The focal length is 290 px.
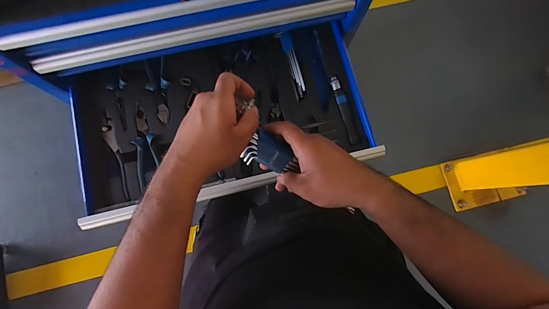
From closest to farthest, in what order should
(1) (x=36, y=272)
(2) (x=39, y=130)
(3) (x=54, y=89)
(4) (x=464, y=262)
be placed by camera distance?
1. (4) (x=464, y=262)
2. (3) (x=54, y=89)
3. (1) (x=36, y=272)
4. (2) (x=39, y=130)

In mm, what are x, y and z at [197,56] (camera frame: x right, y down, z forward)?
(-170, -216, 641)

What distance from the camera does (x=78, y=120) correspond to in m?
0.603

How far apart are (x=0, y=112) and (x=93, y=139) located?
1.236m

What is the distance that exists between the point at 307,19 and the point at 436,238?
0.499 metres

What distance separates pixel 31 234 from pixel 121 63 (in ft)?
3.686

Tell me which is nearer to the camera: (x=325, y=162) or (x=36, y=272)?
(x=325, y=162)

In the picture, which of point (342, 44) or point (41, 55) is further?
point (342, 44)

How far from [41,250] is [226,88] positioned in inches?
55.92

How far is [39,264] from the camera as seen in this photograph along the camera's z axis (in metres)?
1.239

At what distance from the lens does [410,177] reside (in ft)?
4.373

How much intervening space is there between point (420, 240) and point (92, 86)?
26.25 inches

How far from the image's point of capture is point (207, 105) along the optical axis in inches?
12.83

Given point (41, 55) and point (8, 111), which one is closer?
point (41, 55)

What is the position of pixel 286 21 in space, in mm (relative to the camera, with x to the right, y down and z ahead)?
(26, -281, 612)

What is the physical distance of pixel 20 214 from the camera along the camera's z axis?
127.5cm

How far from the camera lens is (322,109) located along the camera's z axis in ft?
2.091

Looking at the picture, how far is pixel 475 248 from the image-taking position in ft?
1.015

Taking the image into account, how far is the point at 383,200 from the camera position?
320 mm

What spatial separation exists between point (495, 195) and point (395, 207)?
1.332 metres

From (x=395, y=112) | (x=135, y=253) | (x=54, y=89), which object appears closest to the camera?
(x=135, y=253)

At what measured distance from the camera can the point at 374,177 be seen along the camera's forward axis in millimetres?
329

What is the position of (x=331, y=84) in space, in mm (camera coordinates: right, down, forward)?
(127, -156, 653)
